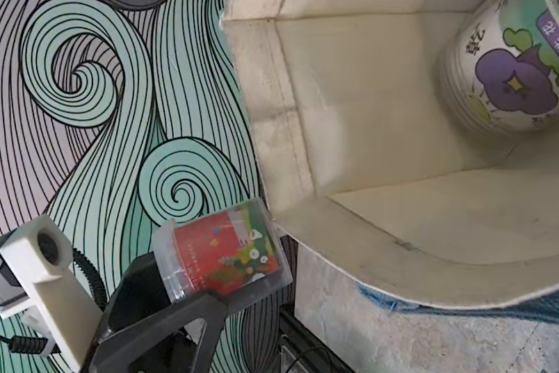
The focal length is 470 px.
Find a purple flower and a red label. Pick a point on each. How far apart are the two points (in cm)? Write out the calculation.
Purple flower: pixel (548, 52), depth: about 25.3 cm
Red label: pixel (221, 254), depth: about 27.4 cm
Difference across the image: about 20.4 cm
Depth difference = 27.4 - 25.3 = 2.1 cm
Straight-line distance = sqrt(difference across the image^2 + depth difference^2) = sqrt(20.4^2 + 2.1^2) = 20.5 cm
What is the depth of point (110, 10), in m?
0.68
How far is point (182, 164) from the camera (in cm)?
76.2
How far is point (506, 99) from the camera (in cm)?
28.7
